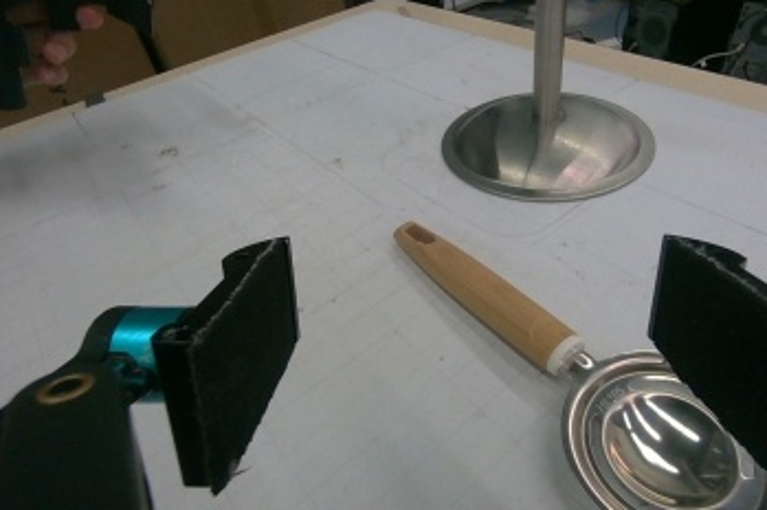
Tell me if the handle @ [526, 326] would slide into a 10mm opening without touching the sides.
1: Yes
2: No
2: No
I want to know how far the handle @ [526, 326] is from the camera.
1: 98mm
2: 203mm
2: 203mm
